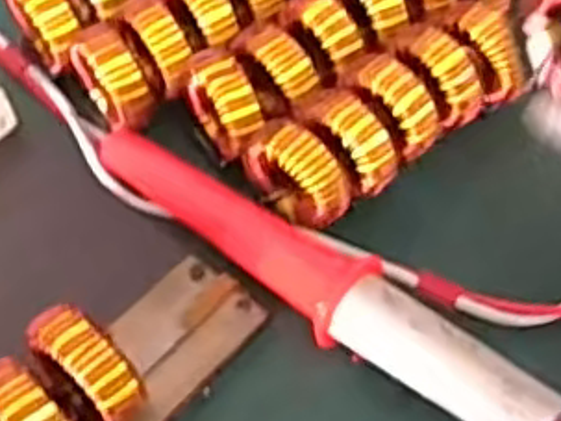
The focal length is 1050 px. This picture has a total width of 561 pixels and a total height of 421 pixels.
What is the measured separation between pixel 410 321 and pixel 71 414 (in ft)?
0.445

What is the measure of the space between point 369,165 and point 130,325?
12.5 cm

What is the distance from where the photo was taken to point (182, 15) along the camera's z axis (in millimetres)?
517

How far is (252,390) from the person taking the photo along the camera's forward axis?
1.459 ft

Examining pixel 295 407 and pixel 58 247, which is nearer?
pixel 295 407

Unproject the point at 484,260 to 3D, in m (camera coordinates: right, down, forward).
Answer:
(0.097, 0.024, 0.494)

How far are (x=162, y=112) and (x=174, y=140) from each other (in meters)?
0.015

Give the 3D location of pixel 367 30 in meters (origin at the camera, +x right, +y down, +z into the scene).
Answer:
(0.042, -0.087, 0.507)

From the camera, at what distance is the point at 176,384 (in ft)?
1.443

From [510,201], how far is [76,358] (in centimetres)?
21.9

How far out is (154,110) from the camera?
517mm

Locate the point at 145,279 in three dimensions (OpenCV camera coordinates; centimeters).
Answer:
(-6.0, 3.1, 47.3)

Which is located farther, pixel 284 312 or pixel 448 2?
pixel 448 2

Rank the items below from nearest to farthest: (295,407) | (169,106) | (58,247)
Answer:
1. (295,407)
2. (58,247)
3. (169,106)

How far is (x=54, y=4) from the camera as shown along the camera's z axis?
0.520m

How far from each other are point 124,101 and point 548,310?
0.219 metres

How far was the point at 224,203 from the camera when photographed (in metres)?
0.477

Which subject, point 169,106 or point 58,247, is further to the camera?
point 169,106

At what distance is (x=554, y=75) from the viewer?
1.298ft

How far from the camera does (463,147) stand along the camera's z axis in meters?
0.498

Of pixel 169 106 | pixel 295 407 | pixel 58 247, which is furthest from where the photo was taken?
pixel 169 106

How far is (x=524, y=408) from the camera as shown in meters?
0.398
